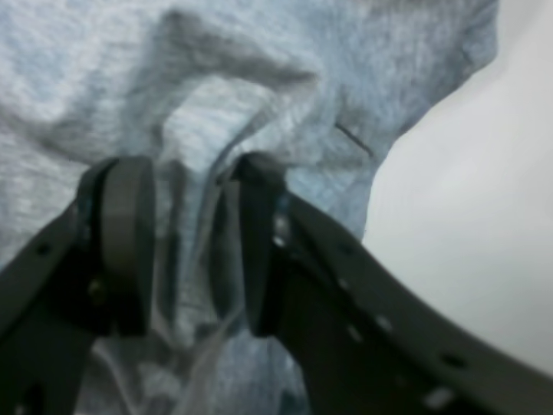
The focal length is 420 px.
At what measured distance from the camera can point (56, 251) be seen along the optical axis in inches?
2.94

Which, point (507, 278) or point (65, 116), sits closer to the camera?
point (65, 116)

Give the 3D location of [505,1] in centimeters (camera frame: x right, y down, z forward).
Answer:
(8.7, -7.9, 17.5)

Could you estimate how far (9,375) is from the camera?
0.06 metres

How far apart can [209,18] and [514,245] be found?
0.513ft

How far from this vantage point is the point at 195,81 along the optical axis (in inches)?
4.52

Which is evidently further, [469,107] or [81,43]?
[469,107]

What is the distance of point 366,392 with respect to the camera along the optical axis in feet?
0.22

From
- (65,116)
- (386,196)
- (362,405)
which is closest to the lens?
(362,405)

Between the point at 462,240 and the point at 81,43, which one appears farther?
the point at 462,240

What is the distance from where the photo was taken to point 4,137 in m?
0.11

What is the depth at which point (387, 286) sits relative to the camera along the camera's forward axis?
2.80 inches

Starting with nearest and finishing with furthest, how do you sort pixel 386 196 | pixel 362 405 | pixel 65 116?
pixel 362 405 < pixel 65 116 < pixel 386 196

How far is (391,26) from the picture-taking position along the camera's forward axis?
0.13m

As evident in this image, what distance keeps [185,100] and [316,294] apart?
6.6 centimetres

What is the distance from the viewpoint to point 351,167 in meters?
0.13

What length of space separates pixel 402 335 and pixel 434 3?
11.0 cm

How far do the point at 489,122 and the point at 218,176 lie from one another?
0.12 m

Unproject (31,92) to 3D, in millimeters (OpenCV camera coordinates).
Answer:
(-63, -30, 102)

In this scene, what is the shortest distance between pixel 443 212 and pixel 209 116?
0.364 ft

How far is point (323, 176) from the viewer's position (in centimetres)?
12.9

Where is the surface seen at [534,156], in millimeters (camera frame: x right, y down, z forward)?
(104, -20, 187)

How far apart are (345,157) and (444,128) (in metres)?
0.06
